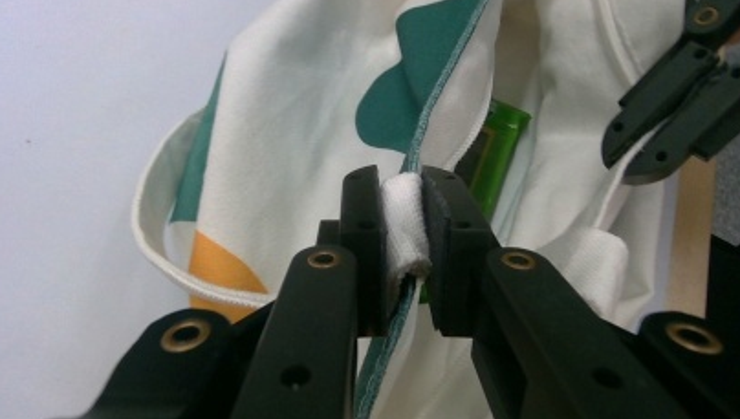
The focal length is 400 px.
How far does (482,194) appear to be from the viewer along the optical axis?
8.19 inches

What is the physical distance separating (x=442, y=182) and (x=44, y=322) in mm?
213

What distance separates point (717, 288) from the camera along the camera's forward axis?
0.32m

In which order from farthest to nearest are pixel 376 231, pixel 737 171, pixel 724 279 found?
pixel 737 171 > pixel 724 279 > pixel 376 231

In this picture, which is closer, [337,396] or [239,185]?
[337,396]

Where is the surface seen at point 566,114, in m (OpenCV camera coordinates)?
(0.111, -0.054, 0.223)

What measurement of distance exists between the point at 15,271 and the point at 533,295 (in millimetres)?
257

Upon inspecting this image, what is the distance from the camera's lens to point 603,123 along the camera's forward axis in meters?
0.21

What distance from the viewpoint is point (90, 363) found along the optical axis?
189mm

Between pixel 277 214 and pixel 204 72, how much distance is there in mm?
158

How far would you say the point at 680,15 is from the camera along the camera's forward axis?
0.18m

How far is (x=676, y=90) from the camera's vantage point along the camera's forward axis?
17.1 cm

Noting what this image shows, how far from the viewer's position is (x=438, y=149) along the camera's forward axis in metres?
0.14

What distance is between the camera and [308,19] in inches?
7.93

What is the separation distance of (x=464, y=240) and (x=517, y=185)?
161mm

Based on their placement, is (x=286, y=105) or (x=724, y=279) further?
(x=724, y=279)

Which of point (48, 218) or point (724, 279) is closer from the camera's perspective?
point (48, 218)

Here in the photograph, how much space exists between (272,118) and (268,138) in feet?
0.03

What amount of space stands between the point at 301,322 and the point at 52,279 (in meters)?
0.21

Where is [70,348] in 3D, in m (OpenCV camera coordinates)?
(-0.145, 0.068, 0.192)

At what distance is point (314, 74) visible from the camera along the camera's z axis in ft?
0.68

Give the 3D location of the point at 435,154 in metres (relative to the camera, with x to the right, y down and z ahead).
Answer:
(0.023, -0.020, 0.143)

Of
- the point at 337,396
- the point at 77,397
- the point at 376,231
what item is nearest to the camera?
the point at 337,396
